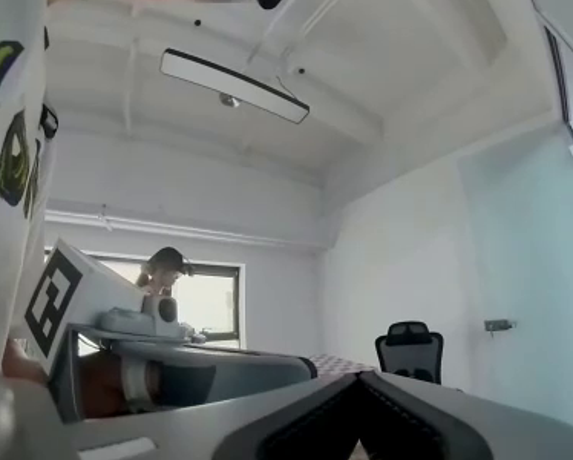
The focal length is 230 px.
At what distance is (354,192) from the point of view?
292.5 centimetres

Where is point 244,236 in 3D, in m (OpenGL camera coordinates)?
(-0.475, -0.074, -2.707)

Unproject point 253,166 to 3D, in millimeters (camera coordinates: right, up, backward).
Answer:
(-473, 877, -3330)

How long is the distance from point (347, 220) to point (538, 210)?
85.29 inches

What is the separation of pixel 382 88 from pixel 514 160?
5.483 ft

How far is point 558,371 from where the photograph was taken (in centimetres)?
59.6

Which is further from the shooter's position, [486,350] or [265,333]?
[265,333]

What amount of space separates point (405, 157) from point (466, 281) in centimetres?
151.1

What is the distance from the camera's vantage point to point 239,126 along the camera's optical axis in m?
2.958

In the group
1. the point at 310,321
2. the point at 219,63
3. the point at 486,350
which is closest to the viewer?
the point at 486,350

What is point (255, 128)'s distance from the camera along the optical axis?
297.4 centimetres

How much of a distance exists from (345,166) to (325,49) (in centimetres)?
156.8

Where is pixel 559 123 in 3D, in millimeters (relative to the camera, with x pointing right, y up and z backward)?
(1798, 876, -834)

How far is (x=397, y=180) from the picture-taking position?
226.0 cm

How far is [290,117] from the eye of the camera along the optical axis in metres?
2.018

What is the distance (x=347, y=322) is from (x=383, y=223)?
1.287m

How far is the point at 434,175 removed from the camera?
71.74 inches

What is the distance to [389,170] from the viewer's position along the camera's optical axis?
2.419 m

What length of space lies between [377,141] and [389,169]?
19.58 inches

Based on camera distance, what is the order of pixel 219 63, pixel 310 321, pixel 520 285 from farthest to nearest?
pixel 310 321, pixel 219 63, pixel 520 285

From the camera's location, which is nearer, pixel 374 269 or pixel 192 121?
pixel 374 269

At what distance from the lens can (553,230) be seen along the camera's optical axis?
0.833 metres

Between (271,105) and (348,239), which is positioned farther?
(348,239)
